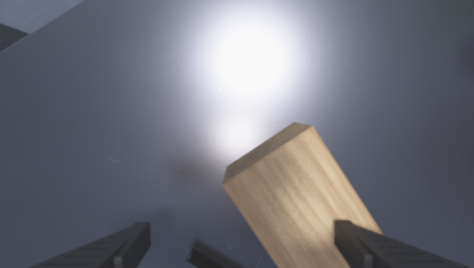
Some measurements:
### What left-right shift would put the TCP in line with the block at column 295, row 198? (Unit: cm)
right 2.2 centimeters

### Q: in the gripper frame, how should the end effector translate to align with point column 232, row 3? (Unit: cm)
left 0.5 centimeters; up 10.5 centimeters

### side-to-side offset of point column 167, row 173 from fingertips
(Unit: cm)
left 4.1 centimeters

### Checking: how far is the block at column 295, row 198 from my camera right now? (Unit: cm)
11.0 centimeters

